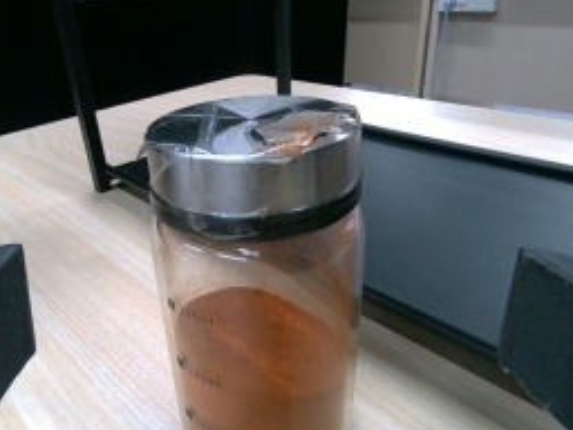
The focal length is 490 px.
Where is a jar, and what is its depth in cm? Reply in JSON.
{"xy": [249, 155], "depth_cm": 11.4}
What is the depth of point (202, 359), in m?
0.141
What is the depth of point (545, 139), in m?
0.396
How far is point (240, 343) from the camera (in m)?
0.133
